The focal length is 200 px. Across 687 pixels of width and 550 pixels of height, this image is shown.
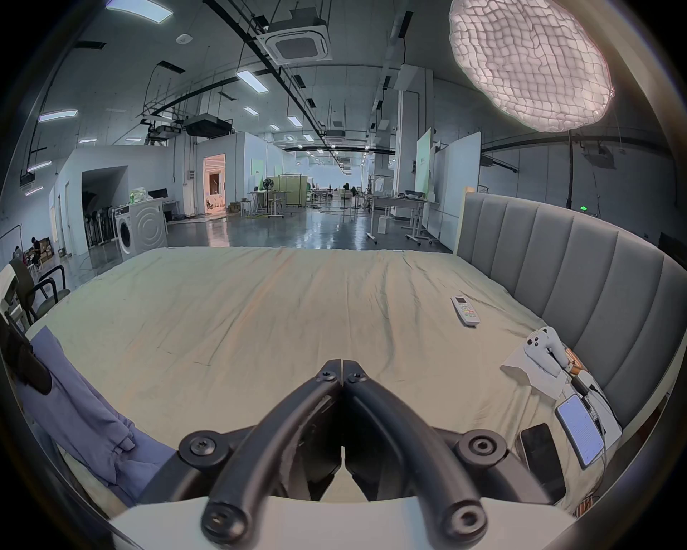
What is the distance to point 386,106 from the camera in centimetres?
517.6

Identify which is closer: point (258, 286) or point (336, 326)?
point (336, 326)

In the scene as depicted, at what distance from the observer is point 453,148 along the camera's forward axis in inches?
100.91

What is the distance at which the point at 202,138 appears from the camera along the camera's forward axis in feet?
17.246

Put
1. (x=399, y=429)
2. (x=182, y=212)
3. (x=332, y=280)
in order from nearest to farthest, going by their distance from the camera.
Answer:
(x=399, y=429) → (x=332, y=280) → (x=182, y=212)

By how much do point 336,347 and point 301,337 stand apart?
78 mm

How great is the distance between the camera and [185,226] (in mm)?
4593

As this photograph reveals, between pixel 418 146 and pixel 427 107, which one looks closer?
pixel 418 146

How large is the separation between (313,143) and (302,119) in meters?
1.060

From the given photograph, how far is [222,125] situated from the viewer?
15.936ft

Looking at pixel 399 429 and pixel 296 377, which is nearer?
pixel 399 429

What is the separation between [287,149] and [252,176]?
1.595 m

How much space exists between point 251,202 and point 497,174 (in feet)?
30.881

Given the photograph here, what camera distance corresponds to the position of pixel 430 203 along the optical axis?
10.191ft

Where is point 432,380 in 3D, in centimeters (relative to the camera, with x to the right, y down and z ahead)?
(15.6, 18.5, 30.5)

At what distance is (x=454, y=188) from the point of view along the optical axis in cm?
270.2

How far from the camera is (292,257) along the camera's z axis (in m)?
0.871

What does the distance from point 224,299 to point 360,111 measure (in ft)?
27.385

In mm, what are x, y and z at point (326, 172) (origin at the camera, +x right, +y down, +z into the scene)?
(-598, -3574, 6492)

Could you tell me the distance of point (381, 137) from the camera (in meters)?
6.075

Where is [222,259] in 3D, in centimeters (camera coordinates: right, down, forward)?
(-55.0, -7.0, 81.7)

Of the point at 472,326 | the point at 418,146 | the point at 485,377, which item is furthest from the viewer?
the point at 418,146

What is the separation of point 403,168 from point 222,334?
6073 mm
